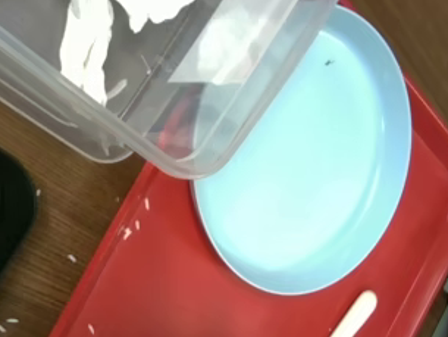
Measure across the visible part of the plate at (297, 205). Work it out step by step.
Actual size ≈ 18.2 cm
Edges: (236, 273), (400, 72)
Apparent size = √((400 − 236)² + (273 − 72)²) = 259 px
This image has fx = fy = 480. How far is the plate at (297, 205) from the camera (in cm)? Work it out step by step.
Depth = focal length × actual size / apparent size = 480 × 18.2 / 259 = 33.7 cm
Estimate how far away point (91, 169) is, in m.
0.26
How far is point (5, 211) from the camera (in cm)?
24.5
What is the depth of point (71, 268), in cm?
27.1
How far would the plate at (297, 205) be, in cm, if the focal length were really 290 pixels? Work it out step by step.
Depth = focal length × actual size / apparent size = 290 × 18.2 / 259 = 20.4 cm
